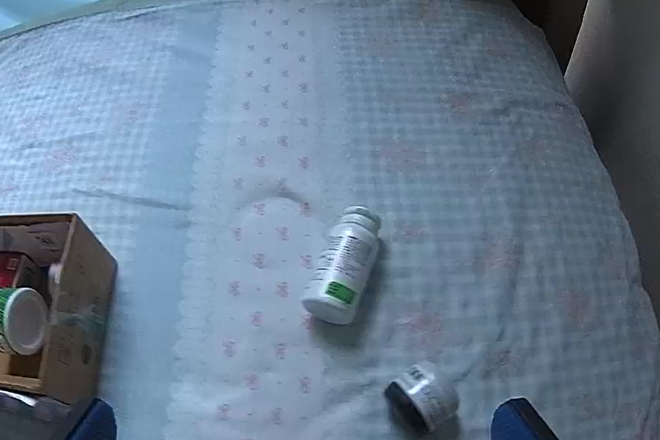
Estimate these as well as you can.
Prompt: For this image, determine the depth of the white bottle at <333, 292>.
Response: Roughly 37.3 cm

Prompt: How long is the white bottle at <333, 292> from one end to the other?
Response: Roughly 11.2 cm

Prompt: Jaw opening for the white bottle at <333, 292>?
Response: Roughly 4.5 cm

